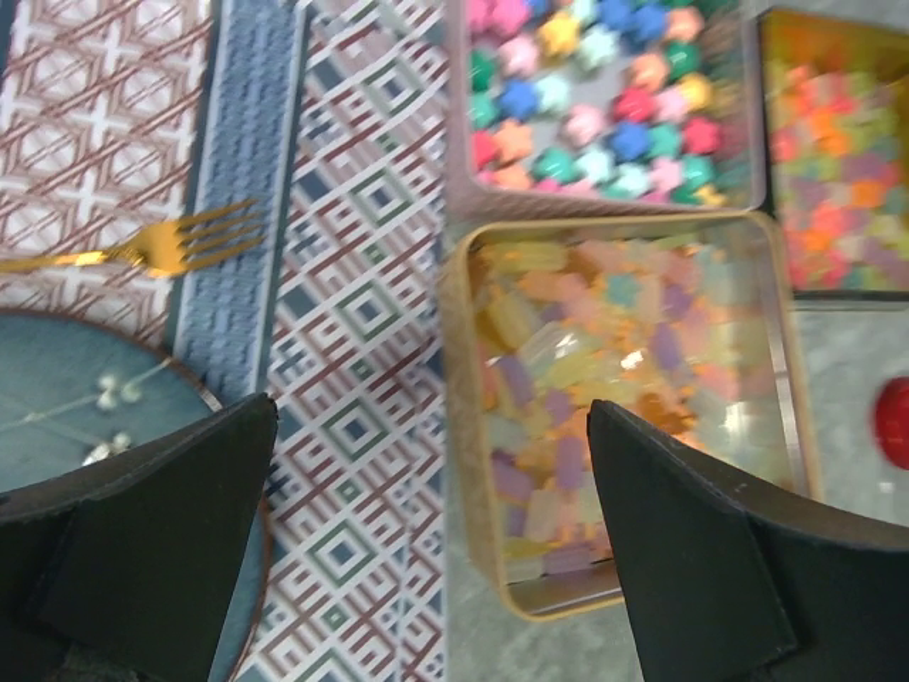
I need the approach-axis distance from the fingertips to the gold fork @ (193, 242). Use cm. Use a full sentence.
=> The approach depth from the fingertips to the gold fork @ (193, 242) is about 12.8 centimetres.
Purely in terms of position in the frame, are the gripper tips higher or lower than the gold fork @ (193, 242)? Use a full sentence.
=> In the frame, the gripper tips appear lower than the gold fork @ (193, 242).
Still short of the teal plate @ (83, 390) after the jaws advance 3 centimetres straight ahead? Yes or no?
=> yes
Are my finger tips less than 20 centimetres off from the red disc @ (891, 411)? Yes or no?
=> no
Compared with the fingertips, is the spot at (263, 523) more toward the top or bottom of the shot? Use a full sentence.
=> The spot at (263, 523) is closer to the bottom edge than the fingertips.
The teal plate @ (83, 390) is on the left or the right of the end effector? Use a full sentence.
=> For alignment with the teal plate @ (83, 390), the direction of travel is left.
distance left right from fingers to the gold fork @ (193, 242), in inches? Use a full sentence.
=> The off-center distance of the gold fork @ (193, 242) from the gripper centerline is 4.8 inches left.
